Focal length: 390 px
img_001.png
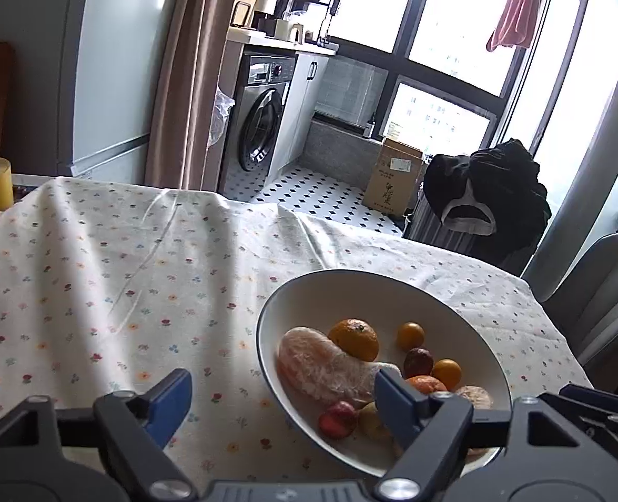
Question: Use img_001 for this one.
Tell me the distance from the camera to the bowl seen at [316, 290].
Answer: roughly 330 mm

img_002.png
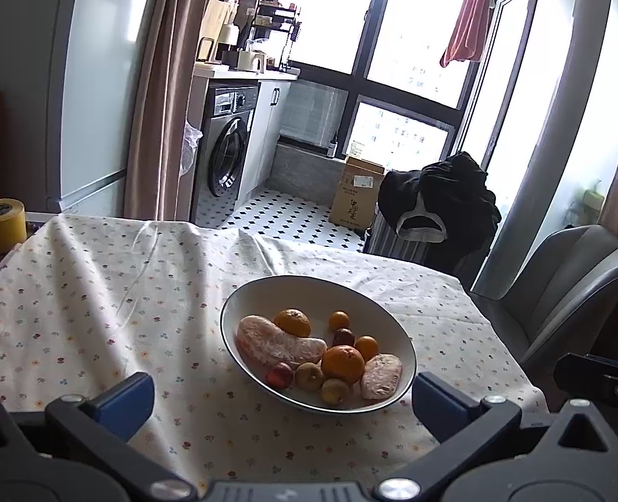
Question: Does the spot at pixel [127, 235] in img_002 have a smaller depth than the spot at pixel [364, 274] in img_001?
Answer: no

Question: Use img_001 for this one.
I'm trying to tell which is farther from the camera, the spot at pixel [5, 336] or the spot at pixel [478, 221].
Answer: the spot at pixel [478, 221]

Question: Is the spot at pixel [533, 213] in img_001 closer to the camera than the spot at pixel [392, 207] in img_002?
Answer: yes

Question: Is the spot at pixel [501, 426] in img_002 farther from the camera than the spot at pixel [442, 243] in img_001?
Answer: no

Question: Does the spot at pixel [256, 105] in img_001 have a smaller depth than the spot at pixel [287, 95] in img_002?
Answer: yes

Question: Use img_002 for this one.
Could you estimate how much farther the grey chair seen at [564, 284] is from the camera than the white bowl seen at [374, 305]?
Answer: roughly 626 mm

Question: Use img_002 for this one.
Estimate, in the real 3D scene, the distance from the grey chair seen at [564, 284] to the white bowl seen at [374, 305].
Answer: roughly 993 mm

